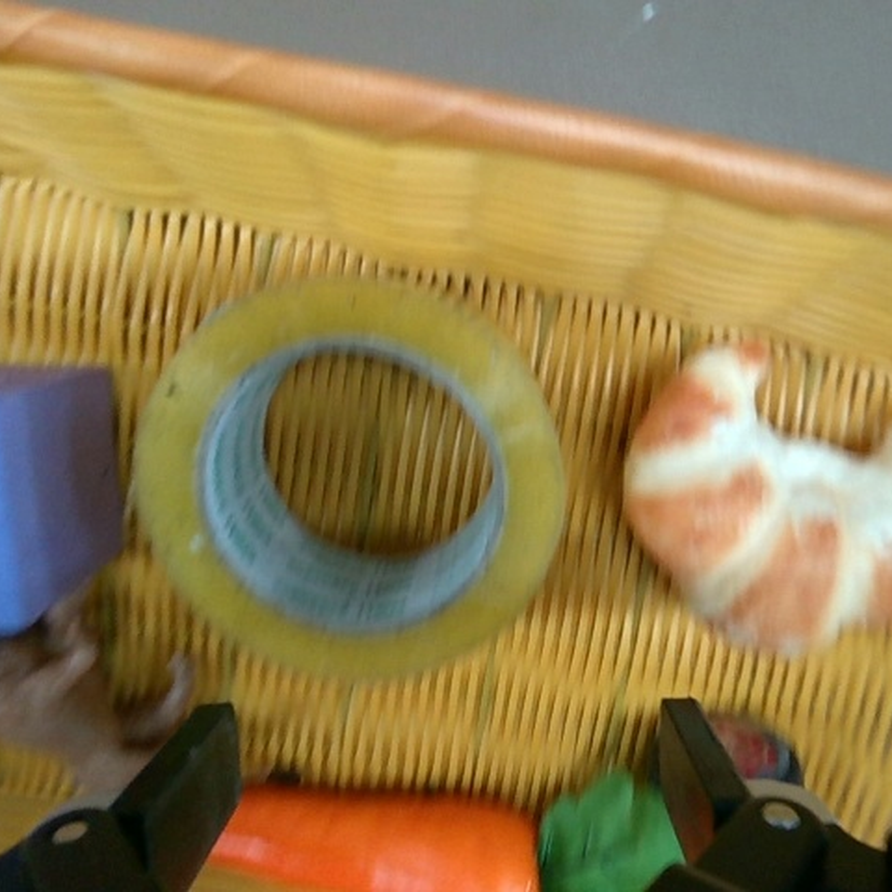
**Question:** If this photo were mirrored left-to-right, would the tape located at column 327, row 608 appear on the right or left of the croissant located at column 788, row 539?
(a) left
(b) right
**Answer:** (b)

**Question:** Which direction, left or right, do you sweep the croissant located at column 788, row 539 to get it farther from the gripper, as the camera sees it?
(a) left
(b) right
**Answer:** (b)

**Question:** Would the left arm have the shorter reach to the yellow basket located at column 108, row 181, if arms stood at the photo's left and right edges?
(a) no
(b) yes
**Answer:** (b)

